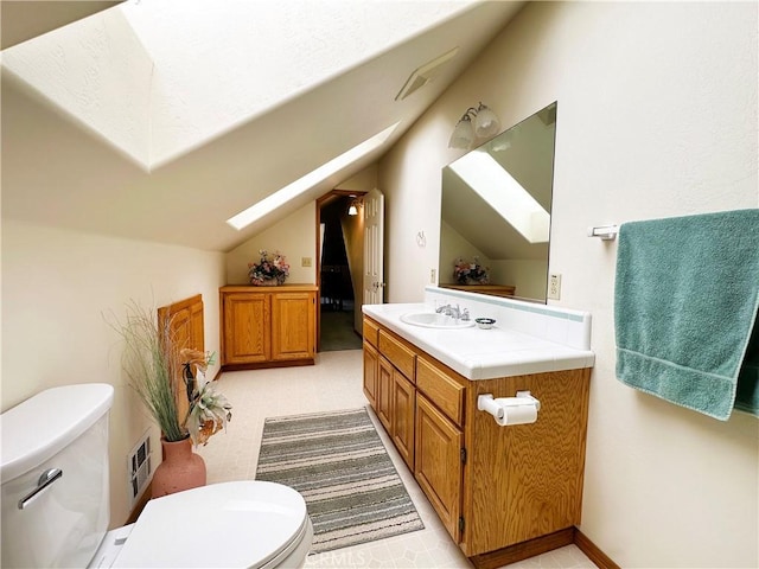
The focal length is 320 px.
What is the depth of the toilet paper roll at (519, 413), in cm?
106.2
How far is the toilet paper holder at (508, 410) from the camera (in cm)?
109.0
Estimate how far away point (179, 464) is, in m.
1.406
